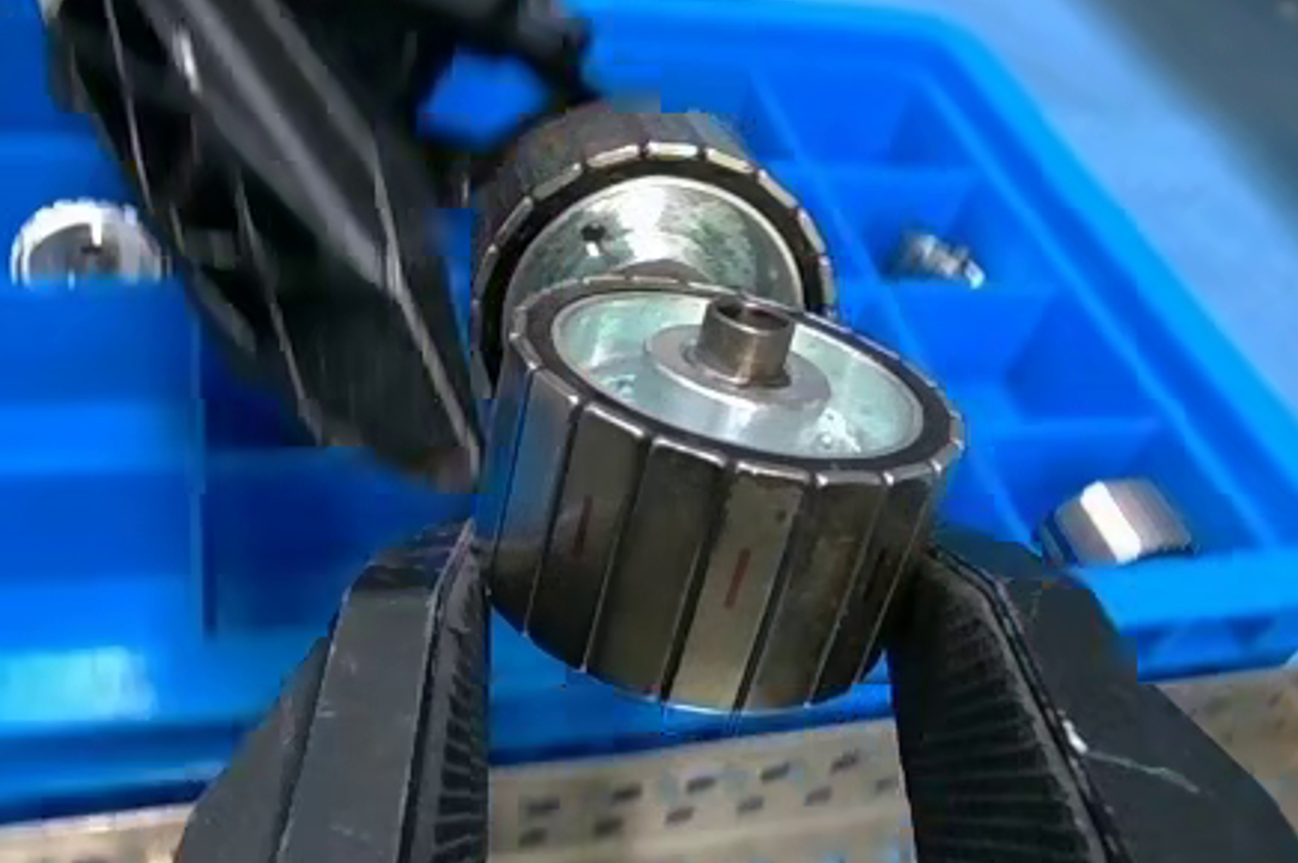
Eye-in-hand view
Depth estimate for the metal roller, please.
A. 29 millimeters B. 131 millimeters C. 47 millimeters D. 79 millimeters

D

How wide is the metal roller, so I know how far to open the claw?
A. 31 millimeters B. 7 millimeters C. 19 millimeters D. 12 millimeters

A

